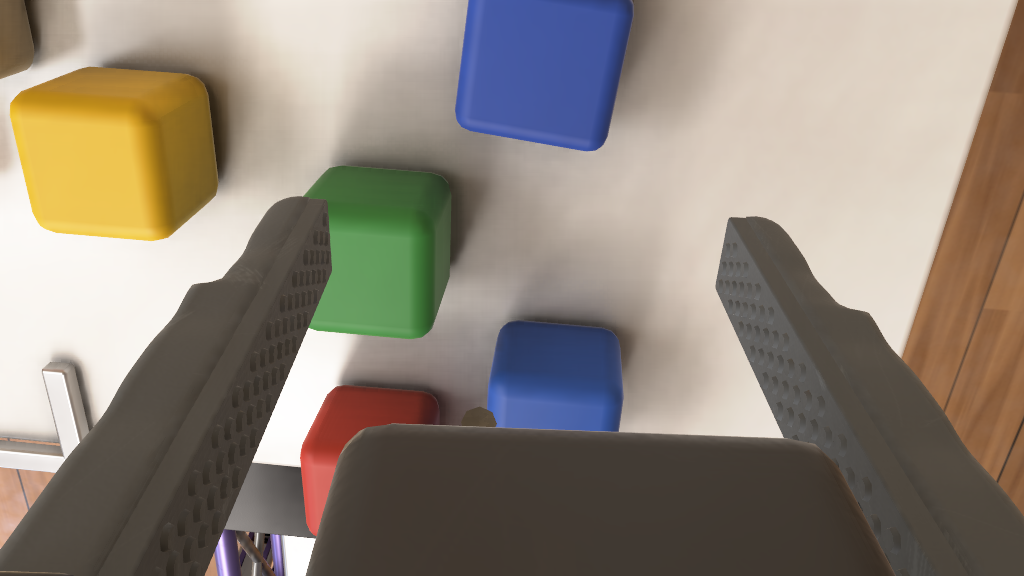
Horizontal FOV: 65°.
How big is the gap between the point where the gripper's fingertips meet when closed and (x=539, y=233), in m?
0.147

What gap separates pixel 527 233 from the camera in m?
0.315

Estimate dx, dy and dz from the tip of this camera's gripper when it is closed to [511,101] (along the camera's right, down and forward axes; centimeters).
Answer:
(-0.3, -4.9, 8.4)

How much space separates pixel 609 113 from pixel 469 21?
51mm

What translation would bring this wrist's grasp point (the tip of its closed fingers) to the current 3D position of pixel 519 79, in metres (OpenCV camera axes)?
(-0.001, -0.055, 0.080)

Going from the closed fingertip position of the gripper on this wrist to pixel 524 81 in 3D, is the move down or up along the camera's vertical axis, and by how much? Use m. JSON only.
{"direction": "up", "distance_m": 0.054}

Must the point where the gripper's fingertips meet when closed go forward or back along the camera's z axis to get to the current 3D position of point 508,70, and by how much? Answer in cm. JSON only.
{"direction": "forward", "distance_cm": 7.9}

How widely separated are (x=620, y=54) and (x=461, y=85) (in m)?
0.050

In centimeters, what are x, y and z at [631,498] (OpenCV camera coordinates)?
(0.7, 1.2, 4.5)

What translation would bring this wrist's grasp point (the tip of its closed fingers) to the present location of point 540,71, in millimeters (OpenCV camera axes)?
(6, -57, 79)

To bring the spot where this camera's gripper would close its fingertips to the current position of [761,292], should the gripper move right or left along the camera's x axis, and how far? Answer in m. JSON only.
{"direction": "right", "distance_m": 0.041}

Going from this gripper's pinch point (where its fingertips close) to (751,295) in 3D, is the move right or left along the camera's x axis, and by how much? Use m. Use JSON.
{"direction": "right", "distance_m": 0.041}

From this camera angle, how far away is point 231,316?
0.395 ft

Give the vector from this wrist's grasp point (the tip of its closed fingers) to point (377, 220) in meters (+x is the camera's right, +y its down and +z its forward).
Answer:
(-0.047, -0.013, 0.097)

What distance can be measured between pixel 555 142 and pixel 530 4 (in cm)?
4.3

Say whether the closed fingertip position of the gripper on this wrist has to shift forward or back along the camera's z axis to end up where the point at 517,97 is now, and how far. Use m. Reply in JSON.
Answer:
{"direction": "forward", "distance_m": 0.083}

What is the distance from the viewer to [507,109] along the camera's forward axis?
0.253 meters

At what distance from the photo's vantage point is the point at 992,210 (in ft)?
3.919

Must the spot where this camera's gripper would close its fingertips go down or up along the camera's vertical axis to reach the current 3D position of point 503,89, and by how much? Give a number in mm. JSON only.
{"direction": "up", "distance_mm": 52}

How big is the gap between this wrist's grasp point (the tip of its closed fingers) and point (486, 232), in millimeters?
149
